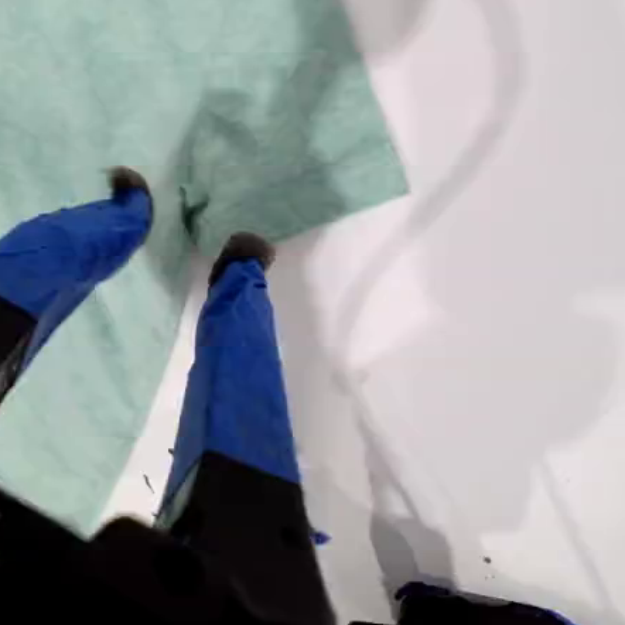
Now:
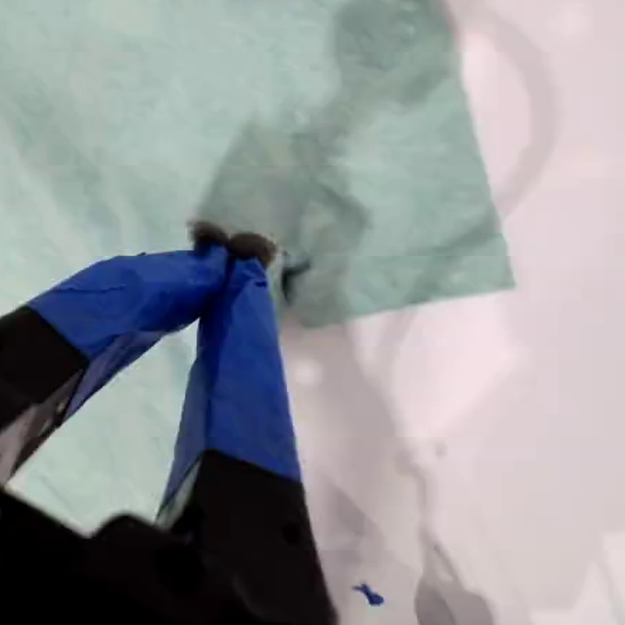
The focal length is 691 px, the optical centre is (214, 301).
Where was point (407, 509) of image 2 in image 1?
[342, 442]
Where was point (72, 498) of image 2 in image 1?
[13, 476]
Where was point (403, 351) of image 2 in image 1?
[314, 278]
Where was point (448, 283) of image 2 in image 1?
[346, 199]
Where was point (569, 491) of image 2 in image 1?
[499, 401]
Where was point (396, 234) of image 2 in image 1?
[289, 154]
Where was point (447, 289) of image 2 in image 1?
[345, 205]
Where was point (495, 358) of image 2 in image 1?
[406, 272]
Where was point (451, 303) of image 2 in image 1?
[354, 220]
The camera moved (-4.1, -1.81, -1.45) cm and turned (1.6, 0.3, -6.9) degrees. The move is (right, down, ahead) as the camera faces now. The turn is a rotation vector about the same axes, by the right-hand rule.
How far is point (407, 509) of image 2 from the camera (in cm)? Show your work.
Same point in image 1: (342, 442)
Lens distortion: small
With the camera's turn undone = (342, 442) rotated by (-1.6, -0.3, 6.9) degrees = (320, 476)
Parallax in x = 320 - 407 = -87 px
Pixels from centre = 320 - 214 = 106 px
Depth = (focal length * move right - pixels from centre * move ahead) / parallax = (691 * (-4.1) - 106 * (-1.45)) / (-87) = (-2833.1 - (-153.7)) / (-87) = -2679.4 / (-87) = 30.8 cm
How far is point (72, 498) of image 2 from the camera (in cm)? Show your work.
Same point in image 1: (13, 476)
Lens distortion: small
With the camera's turn undone = (13, 476) rotated by (-1.6, -0.3, 6.9) degrees = (-13, 471)
Parallax in x = -13 - 72 = -85 px
Pixels from centre = -13 - 214 = -227 px
Depth = (focal length * move right - pixels from centre * move ahead) / parallax = (691 * (-4.1) - (-227) * (-1.45)) / (-85) = (-2833.1 - 329.15) / (-85) = -3162.25 / (-85) = 37.2 cm
